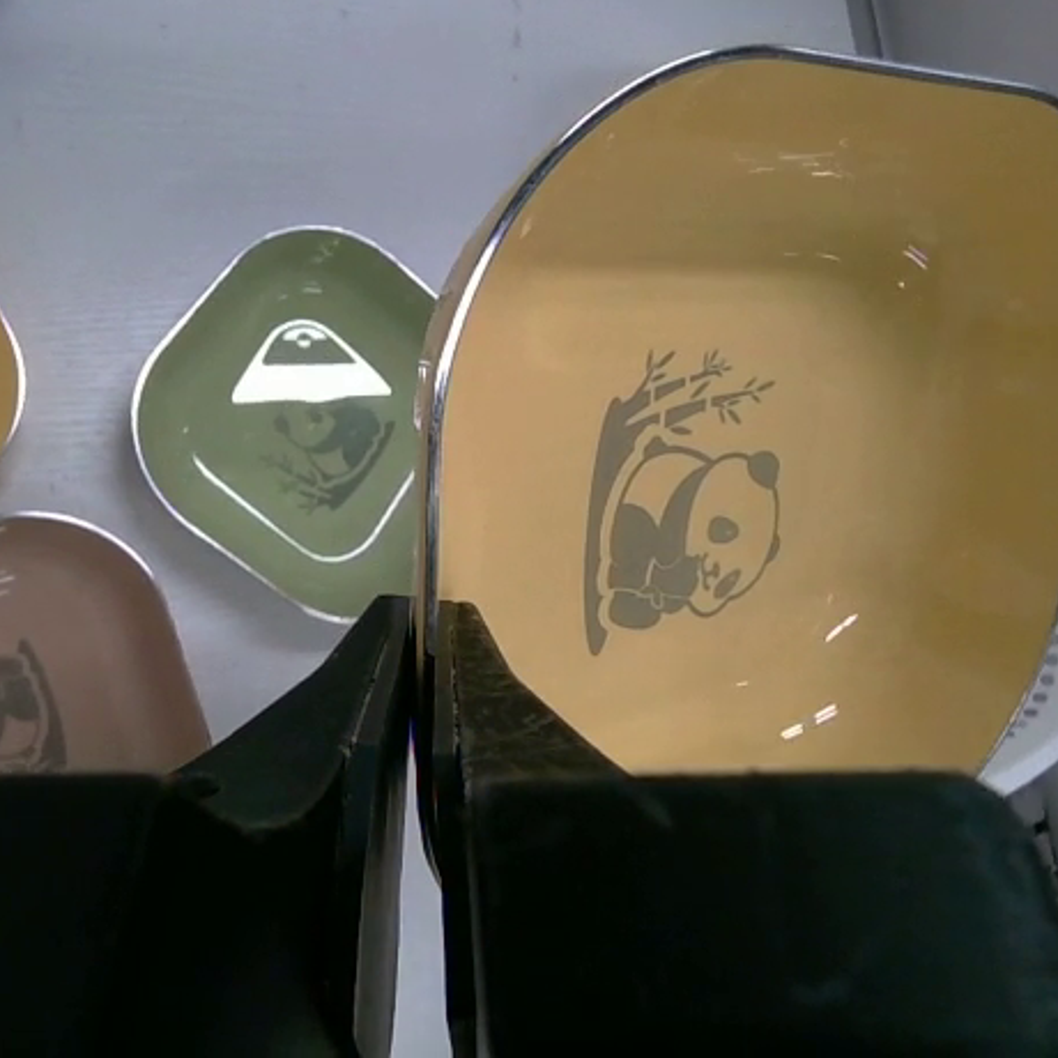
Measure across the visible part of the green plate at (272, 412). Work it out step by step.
Actual size ≈ 14.4 cm
Edge pixels: (266, 582), (291, 231)
Apparent size = √((291 − 266)² + (582 − 231)²) = 352 px
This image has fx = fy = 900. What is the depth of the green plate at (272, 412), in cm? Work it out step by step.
Distance from the camera = focal length × actual size ÷ apparent size = 900 × 14.4 ÷ 352 = 36.8 cm
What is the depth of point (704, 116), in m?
0.130
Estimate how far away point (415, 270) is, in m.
0.419
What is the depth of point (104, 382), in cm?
35.4
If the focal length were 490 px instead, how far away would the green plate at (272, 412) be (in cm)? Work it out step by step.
Distance from the camera = focal length × actual size ÷ apparent size = 490 × 14.4 ÷ 352 = 20.0 cm
